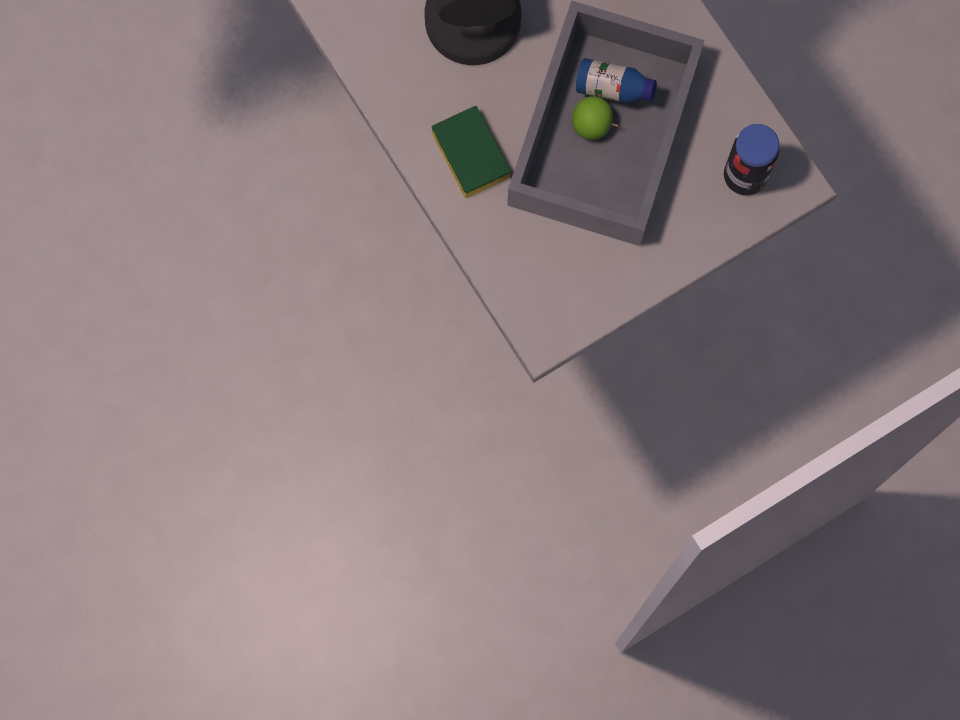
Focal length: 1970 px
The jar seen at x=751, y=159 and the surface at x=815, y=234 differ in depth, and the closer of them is the jar seen at x=751, y=159.
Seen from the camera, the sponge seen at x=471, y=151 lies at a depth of 9.3 ft.
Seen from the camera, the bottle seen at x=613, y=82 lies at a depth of 9.2 ft.
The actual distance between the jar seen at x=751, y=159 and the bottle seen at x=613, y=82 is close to 0.8 ft.
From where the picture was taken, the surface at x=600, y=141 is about 9.4 ft away.
